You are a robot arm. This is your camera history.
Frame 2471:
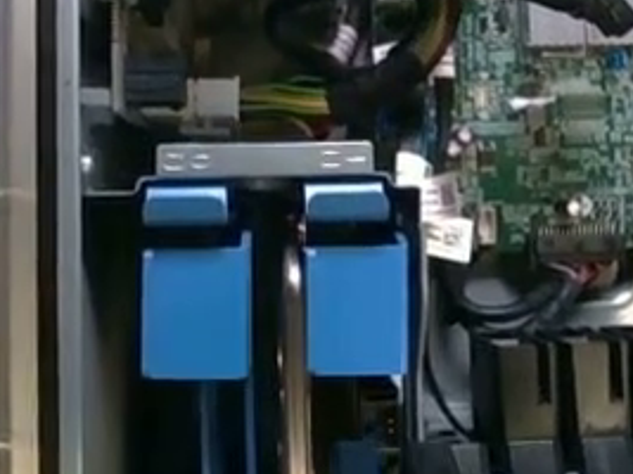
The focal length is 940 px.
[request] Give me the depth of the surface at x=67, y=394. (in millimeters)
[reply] 179
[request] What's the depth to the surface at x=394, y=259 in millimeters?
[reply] 195
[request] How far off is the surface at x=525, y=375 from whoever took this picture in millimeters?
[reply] 262
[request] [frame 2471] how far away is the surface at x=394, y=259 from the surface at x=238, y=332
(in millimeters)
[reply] 35
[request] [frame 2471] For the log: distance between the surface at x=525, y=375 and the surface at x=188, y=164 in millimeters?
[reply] 122
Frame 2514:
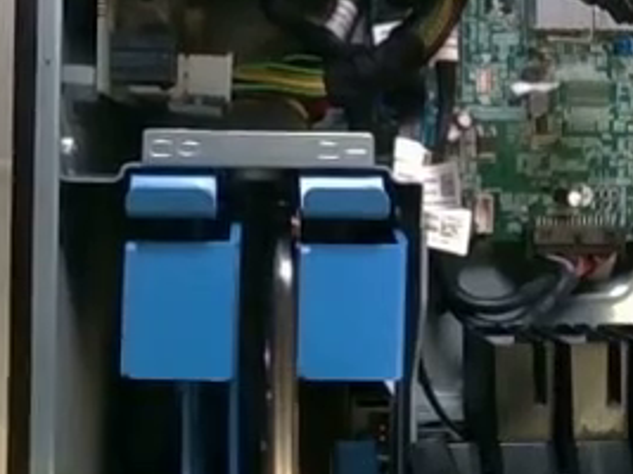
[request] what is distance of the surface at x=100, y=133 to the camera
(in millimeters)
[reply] 193
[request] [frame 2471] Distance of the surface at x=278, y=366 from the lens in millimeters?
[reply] 204
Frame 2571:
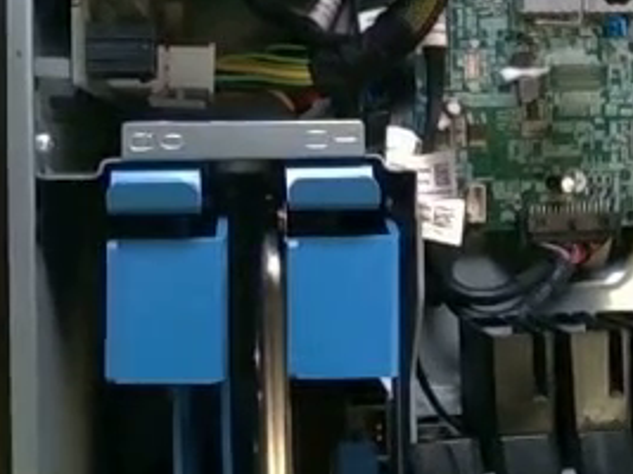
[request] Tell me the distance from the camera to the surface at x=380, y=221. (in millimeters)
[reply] 175
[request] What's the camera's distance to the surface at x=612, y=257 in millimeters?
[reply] 338
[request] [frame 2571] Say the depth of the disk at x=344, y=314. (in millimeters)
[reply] 175
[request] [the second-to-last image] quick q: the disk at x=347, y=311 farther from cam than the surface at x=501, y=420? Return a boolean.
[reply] False
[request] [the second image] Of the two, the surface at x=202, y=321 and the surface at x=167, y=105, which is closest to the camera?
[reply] surface at x=202, y=321
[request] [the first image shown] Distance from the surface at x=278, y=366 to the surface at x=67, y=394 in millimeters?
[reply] 46
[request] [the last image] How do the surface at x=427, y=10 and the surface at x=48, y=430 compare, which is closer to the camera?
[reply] surface at x=48, y=430
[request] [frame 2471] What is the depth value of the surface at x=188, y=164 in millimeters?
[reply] 190
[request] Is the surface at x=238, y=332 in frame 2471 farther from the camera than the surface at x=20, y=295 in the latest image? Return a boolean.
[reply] True
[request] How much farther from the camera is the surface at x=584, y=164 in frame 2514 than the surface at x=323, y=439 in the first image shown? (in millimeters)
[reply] 124
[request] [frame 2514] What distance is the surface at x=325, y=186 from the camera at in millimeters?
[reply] 176
